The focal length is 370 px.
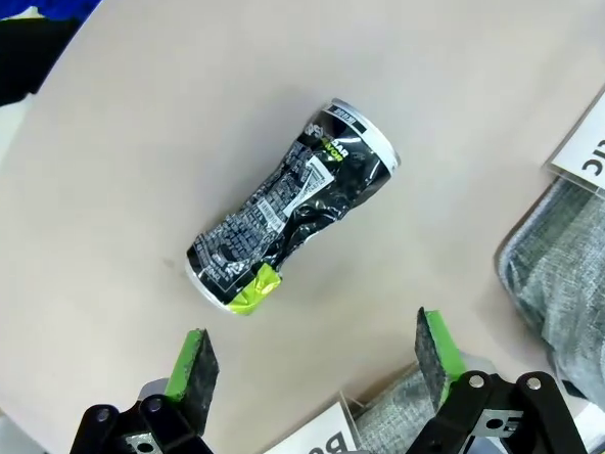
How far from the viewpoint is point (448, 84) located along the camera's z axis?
0.225 metres

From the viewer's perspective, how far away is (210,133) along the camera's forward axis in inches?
9.12

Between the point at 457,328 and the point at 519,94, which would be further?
the point at 457,328

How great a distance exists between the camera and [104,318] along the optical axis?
26.2 centimetres

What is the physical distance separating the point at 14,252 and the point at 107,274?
0.100 meters

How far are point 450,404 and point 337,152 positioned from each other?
5.16 inches

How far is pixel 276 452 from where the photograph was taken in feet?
0.929

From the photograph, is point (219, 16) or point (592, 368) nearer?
point (592, 368)

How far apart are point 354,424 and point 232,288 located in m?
0.149

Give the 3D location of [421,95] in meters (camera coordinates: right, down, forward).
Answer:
(0.079, -0.087, 0.227)

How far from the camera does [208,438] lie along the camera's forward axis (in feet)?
0.945

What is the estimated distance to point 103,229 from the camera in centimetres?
24.5

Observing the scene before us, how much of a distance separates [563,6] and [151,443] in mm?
371

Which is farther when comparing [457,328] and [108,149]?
[457,328]

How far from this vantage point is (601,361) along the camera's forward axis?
14.8 centimetres

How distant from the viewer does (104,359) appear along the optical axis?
0.270 m

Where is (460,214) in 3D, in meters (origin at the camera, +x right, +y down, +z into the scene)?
(0.111, -0.009, 0.245)

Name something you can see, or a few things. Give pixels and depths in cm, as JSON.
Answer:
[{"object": "black can", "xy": [293, 207], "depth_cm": 19.6}]
